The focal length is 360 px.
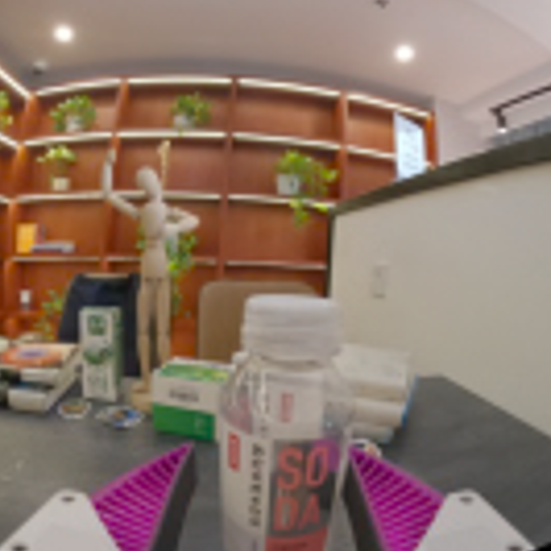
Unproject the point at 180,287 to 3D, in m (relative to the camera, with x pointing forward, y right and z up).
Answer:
(2.421, -0.651, -0.079)

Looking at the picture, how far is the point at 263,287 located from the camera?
3.621 feet

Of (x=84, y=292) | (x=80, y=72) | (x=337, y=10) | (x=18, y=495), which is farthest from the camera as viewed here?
(x=80, y=72)

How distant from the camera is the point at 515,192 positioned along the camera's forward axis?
0.482 meters

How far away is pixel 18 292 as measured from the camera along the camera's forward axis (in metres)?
2.275

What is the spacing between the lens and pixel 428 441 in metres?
0.394

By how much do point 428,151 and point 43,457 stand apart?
3.007 meters

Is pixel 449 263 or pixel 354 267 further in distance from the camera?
pixel 354 267

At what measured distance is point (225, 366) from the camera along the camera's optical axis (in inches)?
17.11

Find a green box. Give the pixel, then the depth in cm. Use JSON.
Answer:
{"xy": [192, 387], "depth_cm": 38.2}

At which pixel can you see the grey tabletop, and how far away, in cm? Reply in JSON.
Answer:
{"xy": [544, 457], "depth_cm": 30.7}

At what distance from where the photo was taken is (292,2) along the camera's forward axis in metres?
1.610

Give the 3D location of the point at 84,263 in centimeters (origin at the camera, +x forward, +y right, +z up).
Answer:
(240.4, -139.5, 11.4)

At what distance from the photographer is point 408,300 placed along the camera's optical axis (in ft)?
2.747

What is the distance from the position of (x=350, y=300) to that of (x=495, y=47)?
201.7cm

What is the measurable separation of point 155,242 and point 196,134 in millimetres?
2099

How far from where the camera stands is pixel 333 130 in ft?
8.520

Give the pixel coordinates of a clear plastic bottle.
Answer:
[283, 466]

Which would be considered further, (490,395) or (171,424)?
(490,395)

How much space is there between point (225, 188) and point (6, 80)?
1.865 m
